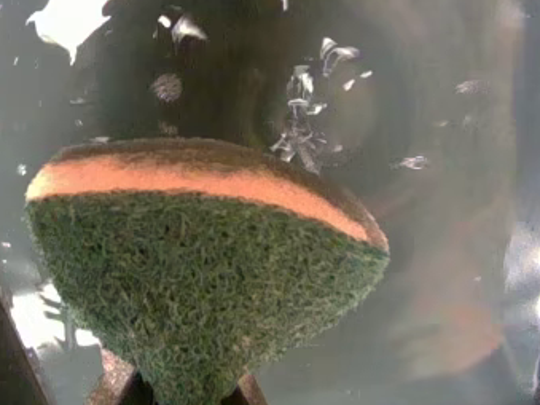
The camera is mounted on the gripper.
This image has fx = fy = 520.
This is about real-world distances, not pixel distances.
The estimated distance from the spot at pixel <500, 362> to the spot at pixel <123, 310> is 156 mm.
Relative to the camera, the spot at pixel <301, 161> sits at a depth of 145 mm.
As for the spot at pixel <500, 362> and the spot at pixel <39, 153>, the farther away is the spot at pixel <500, 362>.
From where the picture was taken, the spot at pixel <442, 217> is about 158 mm away.
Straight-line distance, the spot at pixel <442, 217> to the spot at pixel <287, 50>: 67 mm.
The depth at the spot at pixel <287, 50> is 130 mm.
